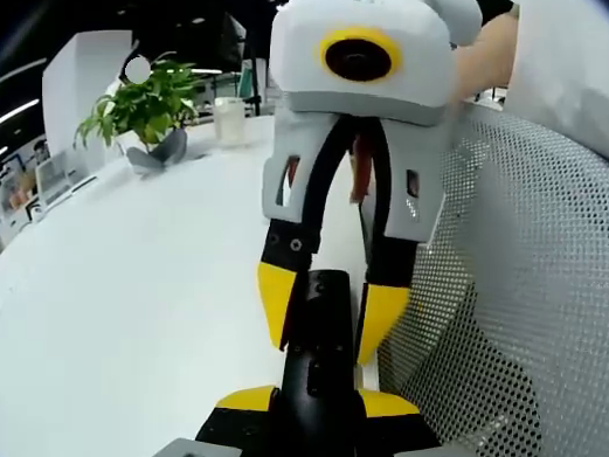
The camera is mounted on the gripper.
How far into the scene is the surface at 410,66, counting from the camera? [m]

roughly 0.069 meters

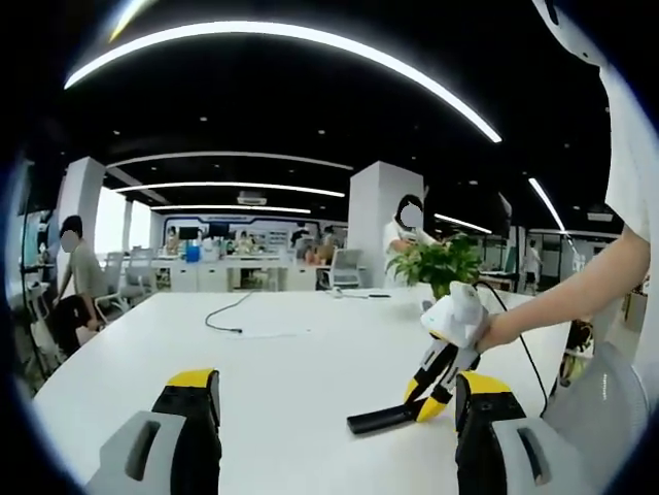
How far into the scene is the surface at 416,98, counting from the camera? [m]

roughly 1.689 meters

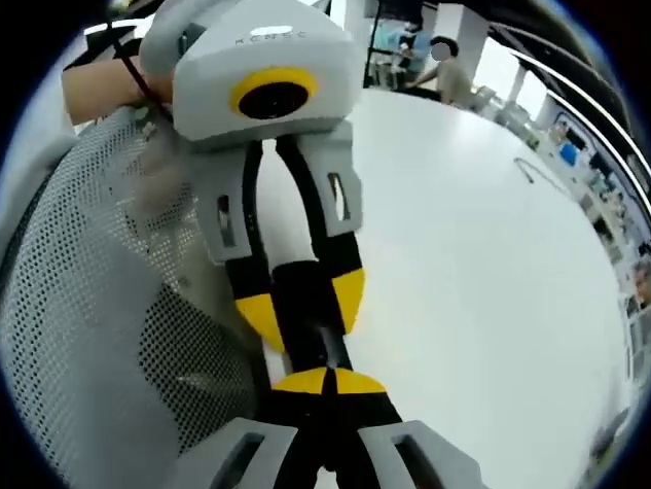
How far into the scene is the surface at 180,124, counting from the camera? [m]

roughly 0.058 meters

